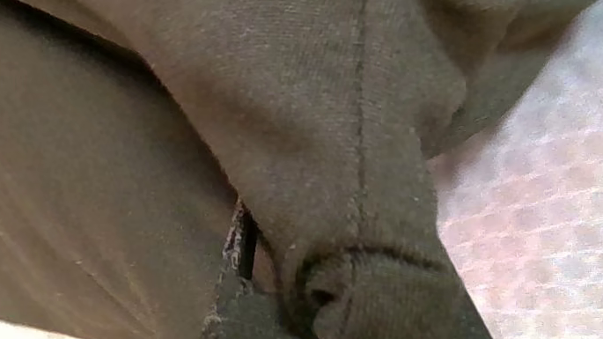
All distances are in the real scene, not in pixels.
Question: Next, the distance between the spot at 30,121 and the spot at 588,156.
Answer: Approx. 140 mm

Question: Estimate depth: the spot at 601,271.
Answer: Approx. 148 mm

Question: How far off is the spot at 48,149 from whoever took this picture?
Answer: Approx. 148 mm

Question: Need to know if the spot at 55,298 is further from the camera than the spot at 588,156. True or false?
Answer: True

